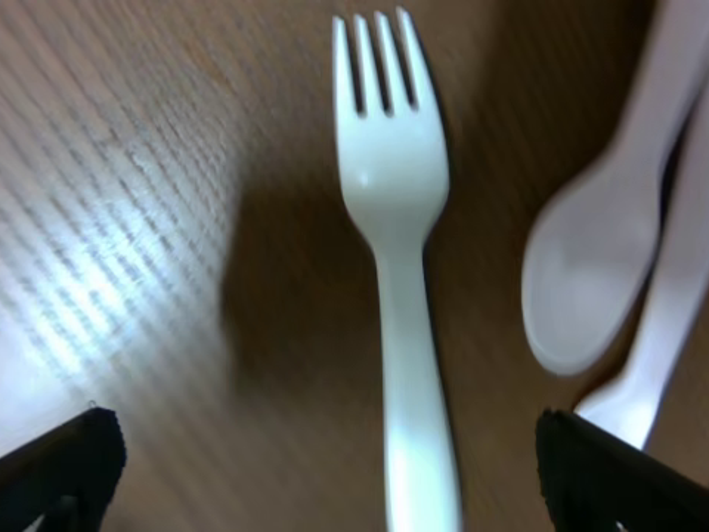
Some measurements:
Lateral shift needed to align the end effector with the white fork? Measure in meters. Roughly is fine.

I'd say 0.02 m right.

For the fingertips to meet the white spoon at <594, 234>, what sideways, vertical and forward/back shift is required? Measure in meters. Roughly is fine.

Move 0.07 m right, 0.02 m up and 0.05 m forward.

After a 0.1 m push forward along its pointing axis, is the end effector still shy of the white fork? Return a boolean.

False

